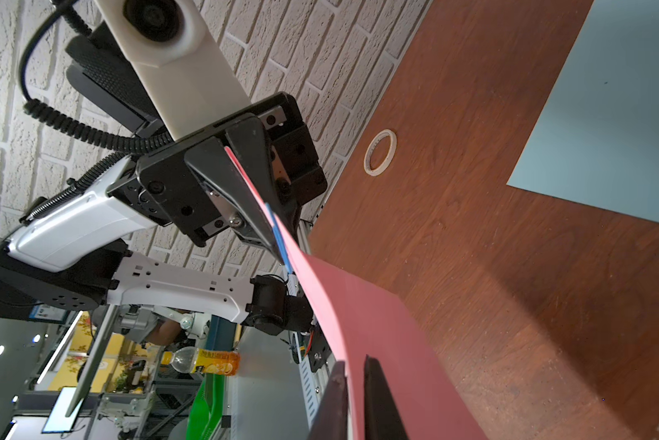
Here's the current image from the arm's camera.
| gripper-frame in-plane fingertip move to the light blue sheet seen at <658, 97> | right: 247 millimetres and up: 67 millimetres |
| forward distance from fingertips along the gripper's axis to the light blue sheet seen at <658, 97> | 187 millimetres |
